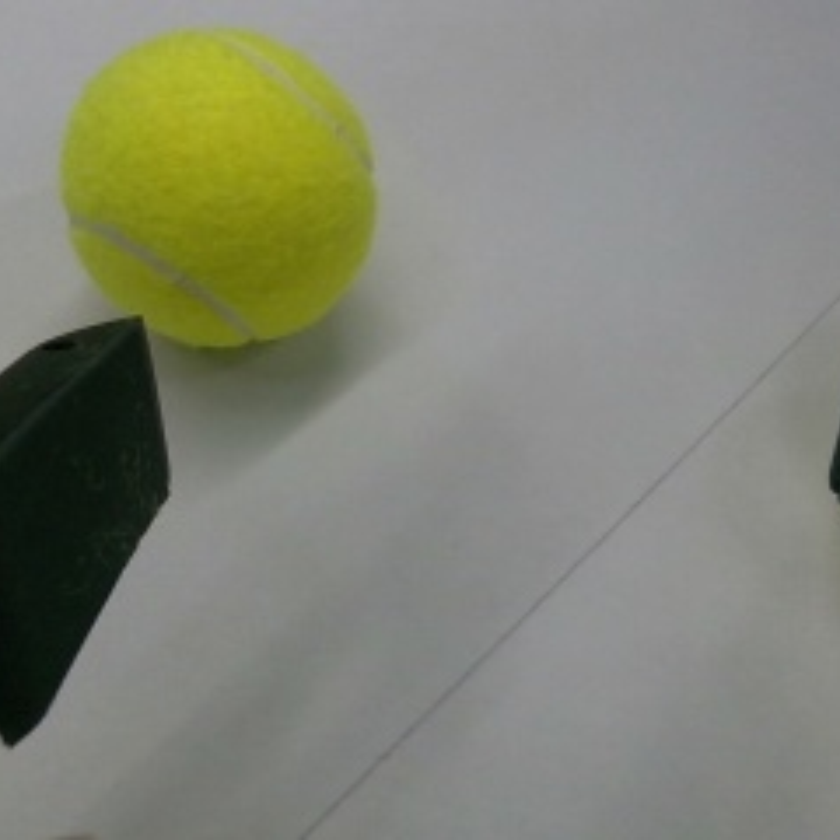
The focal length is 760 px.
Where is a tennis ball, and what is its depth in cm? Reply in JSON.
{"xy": [218, 159], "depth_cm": 13.5}
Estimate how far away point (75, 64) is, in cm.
22.9
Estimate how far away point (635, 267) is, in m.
0.220
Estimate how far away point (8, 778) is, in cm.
13.3
